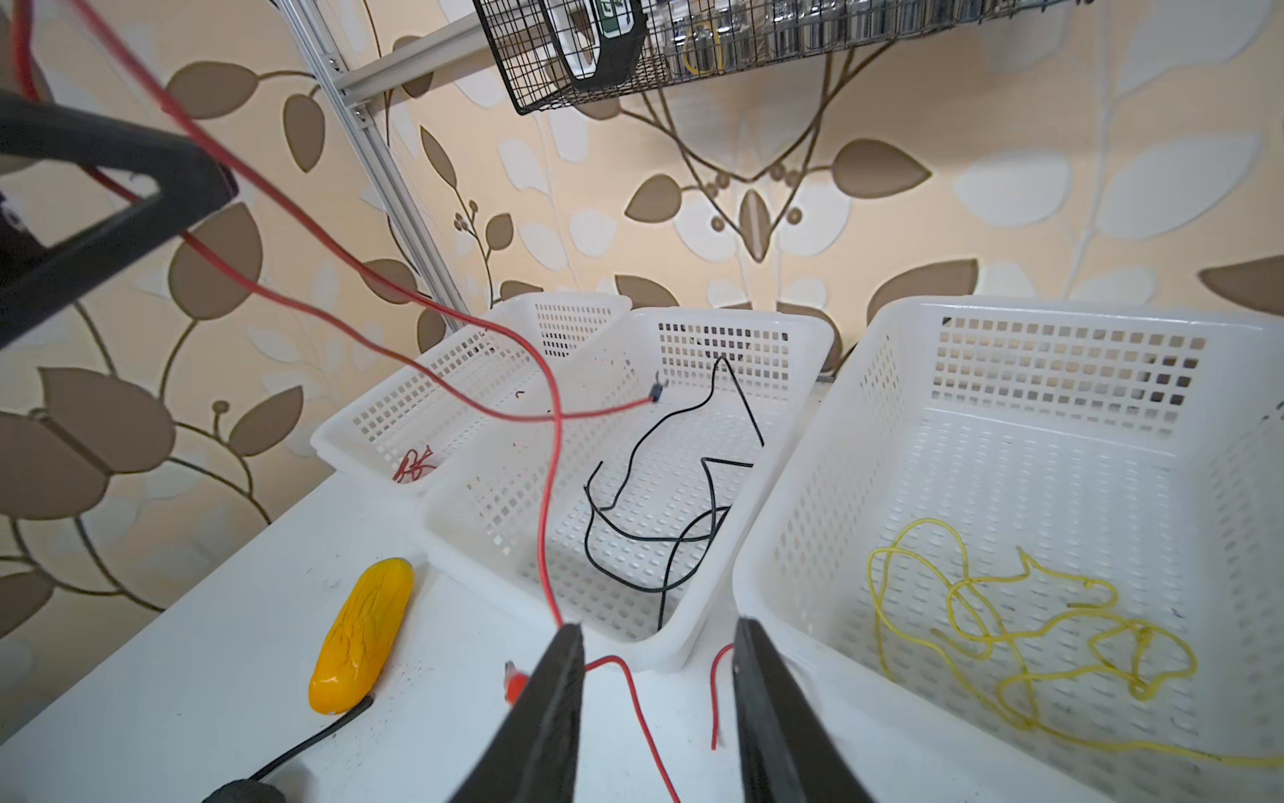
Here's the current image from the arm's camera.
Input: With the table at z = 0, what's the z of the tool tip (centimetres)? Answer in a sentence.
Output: To bring its tips level with the table, the hand must descend 24.4 centimetres.
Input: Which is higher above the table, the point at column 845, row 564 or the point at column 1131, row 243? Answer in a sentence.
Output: Of the point at column 845, row 564 and the point at column 1131, row 243, the point at column 1131, row 243 is higher.
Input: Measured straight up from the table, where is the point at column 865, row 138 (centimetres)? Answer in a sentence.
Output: Relative to the table, the height of the point at column 865, row 138 is 23.4 centimetres.
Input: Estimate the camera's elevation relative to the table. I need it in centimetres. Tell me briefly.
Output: The camera is 33.6 centimetres above the table.
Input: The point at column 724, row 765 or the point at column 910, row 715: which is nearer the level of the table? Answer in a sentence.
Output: Of the point at column 724, row 765 and the point at column 910, row 715, the point at column 724, row 765 is lower.
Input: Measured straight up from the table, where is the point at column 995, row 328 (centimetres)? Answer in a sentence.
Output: Measured up from the table, the point at column 995, row 328 is at 8.7 centimetres.
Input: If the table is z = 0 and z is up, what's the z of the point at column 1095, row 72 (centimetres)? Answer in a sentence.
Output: Measured up from the table, the point at column 1095, row 72 is at 25.1 centimetres.
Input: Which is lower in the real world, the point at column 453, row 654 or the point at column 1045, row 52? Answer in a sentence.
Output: Of the point at column 453, row 654 and the point at column 1045, row 52, the point at column 453, row 654 is lower.
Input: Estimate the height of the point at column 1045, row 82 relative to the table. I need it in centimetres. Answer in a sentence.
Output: Relative to the table, the height of the point at column 1045, row 82 is 25.1 centimetres.
